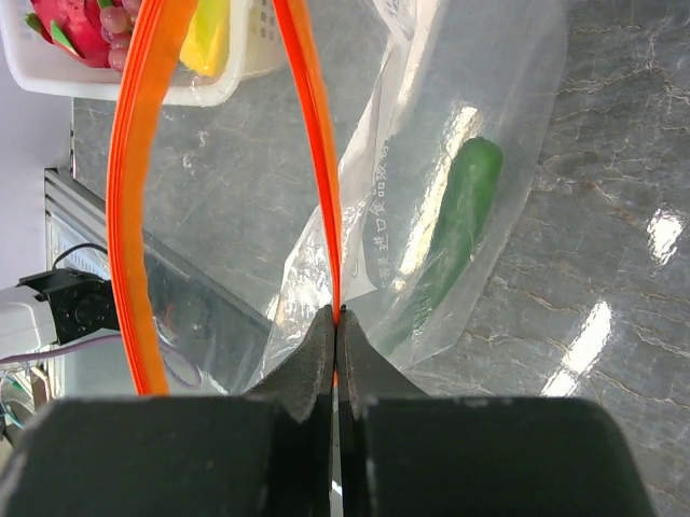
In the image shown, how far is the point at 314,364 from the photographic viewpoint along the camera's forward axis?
0.094 metres

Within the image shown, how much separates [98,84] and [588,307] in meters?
0.433

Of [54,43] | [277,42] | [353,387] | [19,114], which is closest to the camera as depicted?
[353,387]

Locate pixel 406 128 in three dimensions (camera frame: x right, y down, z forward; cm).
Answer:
(5.0, -10.3, 33.0)

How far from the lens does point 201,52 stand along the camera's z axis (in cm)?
28.6

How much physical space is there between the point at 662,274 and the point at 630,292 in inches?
0.84

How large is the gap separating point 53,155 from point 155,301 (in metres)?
0.321

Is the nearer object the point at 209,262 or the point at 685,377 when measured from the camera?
the point at 685,377

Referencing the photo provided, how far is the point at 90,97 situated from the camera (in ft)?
1.233

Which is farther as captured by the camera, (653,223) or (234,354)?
(234,354)

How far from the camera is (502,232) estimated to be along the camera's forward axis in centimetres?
31.2

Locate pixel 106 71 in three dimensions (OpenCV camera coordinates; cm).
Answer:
(-25.7, -20.4, 45.3)

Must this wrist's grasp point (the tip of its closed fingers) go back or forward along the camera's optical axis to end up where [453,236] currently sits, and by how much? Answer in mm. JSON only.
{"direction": "forward", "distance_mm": 178}

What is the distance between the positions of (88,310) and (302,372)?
455 millimetres

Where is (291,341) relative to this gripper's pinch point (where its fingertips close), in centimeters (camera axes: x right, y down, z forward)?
(-5.4, 6.9, 31.4)

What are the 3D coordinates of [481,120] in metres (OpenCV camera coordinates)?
(0.099, -0.100, 0.301)

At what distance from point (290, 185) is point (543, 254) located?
233mm

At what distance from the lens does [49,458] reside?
0.031m

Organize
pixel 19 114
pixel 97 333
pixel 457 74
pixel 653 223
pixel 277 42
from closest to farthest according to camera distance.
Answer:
pixel 653 223 < pixel 457 74 < pixel 277 42 < pixel 97 333 < pixel 19 114

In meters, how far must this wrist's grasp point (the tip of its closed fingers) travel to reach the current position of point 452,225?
0.202

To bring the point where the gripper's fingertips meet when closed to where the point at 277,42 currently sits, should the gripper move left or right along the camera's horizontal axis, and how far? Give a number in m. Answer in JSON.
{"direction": "left", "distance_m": 0.051}

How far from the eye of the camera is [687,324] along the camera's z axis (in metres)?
0.264

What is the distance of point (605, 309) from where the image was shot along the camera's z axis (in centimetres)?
28.7

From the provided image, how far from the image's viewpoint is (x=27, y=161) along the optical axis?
65.5 cm

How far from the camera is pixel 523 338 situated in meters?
0.323

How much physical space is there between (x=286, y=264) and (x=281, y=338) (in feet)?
0.292

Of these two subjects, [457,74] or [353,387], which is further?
[457,74]
